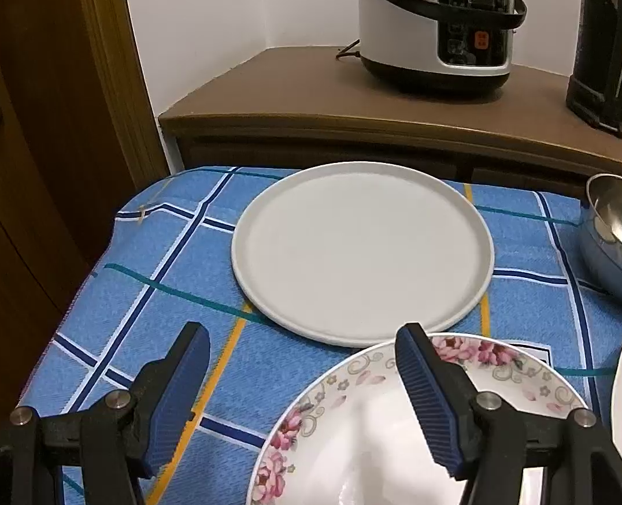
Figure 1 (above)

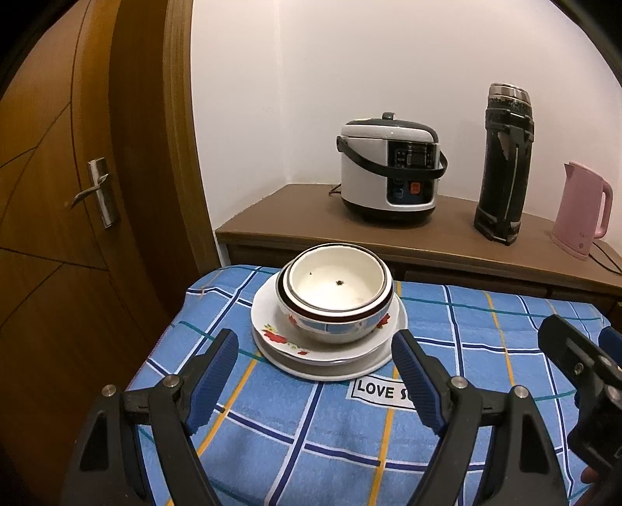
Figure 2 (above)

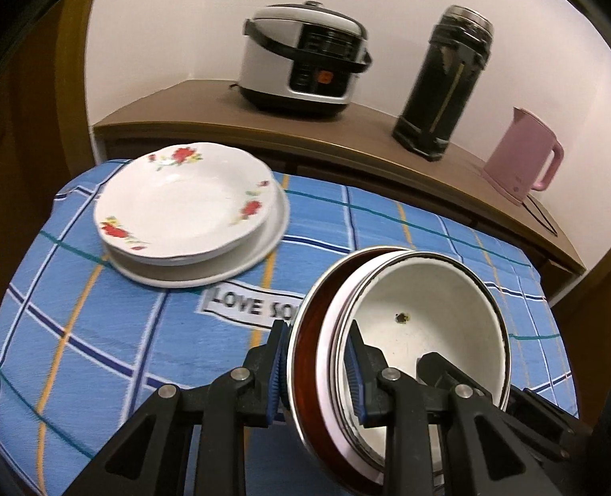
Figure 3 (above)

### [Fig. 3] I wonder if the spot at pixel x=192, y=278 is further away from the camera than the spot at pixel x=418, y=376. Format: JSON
{"estimate": true}

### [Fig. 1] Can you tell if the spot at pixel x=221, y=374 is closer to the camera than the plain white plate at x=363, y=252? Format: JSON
{"estimate": true}

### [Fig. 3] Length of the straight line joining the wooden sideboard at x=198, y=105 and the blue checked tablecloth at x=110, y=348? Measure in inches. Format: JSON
{"estimate_in": 15.5}

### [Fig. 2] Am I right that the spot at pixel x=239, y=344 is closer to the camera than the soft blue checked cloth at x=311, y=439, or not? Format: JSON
{"estimate": false}

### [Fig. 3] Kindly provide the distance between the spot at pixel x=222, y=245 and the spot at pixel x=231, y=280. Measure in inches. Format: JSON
{"estimate_in": 1.4}

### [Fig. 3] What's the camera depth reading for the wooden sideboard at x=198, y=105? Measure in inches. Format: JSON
{"estimate_in": 13.7}

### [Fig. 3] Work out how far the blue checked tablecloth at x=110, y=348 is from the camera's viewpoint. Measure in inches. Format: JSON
{"estimate_in": 4.9}

